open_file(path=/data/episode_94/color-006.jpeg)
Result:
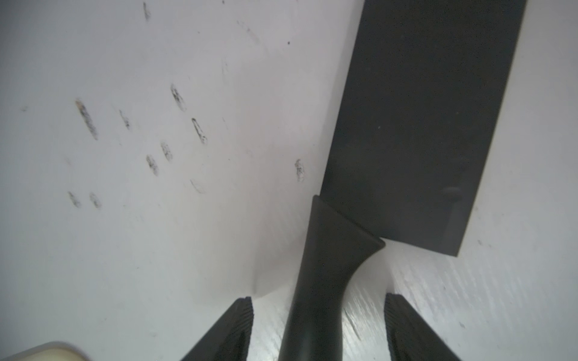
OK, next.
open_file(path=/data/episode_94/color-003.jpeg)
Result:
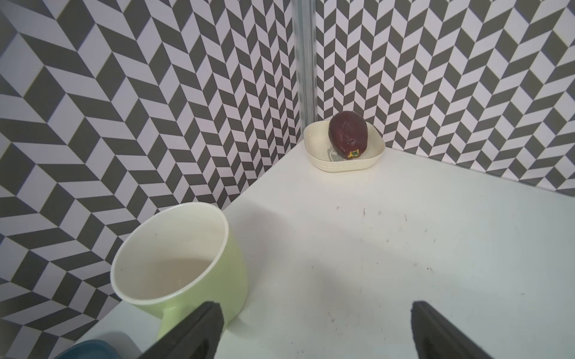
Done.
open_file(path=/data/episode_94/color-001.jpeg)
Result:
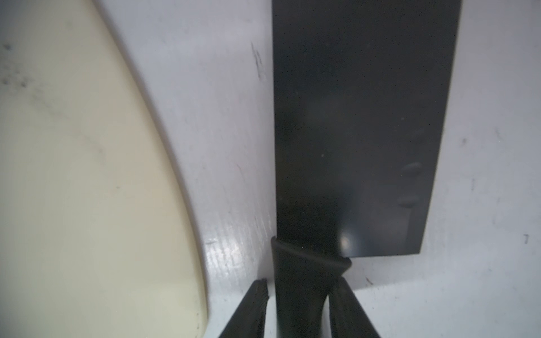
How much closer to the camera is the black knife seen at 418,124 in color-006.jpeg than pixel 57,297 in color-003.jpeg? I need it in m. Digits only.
0.165
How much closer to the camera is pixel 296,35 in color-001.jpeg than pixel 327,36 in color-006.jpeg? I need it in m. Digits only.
0.032
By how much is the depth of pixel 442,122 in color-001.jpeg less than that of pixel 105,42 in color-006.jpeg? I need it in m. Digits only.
0.039
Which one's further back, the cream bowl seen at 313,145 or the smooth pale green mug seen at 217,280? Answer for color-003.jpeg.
cream bowl
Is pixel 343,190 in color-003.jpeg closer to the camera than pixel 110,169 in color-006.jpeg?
no
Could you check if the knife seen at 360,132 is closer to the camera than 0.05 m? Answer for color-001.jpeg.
no
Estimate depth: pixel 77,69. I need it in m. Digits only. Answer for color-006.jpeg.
0.113
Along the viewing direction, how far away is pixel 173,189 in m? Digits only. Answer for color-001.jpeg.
0.081
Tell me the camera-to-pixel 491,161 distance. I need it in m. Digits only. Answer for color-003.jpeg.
0.374
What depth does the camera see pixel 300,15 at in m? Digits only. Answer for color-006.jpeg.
0.098
